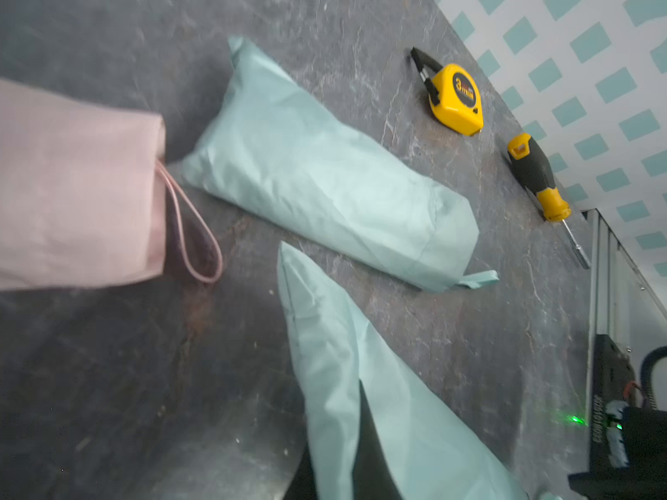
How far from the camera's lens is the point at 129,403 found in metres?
0.11

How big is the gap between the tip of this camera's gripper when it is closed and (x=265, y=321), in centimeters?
6.4

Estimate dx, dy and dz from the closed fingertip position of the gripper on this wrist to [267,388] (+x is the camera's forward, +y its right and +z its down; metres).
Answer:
(0.043, -0.035, 0.015)

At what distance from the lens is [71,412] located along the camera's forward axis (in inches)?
4.16

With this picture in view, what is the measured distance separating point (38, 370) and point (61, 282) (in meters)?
0.04

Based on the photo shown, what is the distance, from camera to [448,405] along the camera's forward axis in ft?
0.63

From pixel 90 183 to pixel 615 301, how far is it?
55.5cm

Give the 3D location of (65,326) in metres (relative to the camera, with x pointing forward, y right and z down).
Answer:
(0.110, -0.103, 0.027)

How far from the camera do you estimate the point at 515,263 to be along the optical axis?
0.28 meters

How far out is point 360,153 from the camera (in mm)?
149

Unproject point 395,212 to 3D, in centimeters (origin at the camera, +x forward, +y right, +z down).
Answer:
(15.6, 3.5, -2.0)

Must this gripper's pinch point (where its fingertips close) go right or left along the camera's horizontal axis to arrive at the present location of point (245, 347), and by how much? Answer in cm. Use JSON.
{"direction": "left", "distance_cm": 4.5}

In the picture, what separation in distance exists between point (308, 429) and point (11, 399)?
0.350 feet

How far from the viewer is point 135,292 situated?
12.3cm

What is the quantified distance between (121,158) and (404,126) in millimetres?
218

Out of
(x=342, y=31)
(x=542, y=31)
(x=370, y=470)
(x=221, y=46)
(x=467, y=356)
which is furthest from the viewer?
(x=542, y=31)

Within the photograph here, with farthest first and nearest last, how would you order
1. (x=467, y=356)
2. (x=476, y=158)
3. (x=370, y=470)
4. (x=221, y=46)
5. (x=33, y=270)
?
(x=476, y=158) → (x=467, y=356) → (x=221, y=46) → (x=33, y=270) → (x=370, y=470)

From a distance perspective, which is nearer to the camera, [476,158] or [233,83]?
[233,83]

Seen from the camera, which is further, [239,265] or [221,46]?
[221,46]

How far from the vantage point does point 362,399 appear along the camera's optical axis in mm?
85

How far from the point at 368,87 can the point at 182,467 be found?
26.2cm

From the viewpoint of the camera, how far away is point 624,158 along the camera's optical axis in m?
0.38

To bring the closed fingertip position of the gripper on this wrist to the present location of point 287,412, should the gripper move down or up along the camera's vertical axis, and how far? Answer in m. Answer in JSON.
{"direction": "down", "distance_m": 0.027}

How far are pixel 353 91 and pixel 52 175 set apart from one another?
0.20 meters

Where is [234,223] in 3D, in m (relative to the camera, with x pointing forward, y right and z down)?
(0.152, -0.053, -0.014)

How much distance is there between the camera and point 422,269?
6.83 inches

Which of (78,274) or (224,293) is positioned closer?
(78,274)
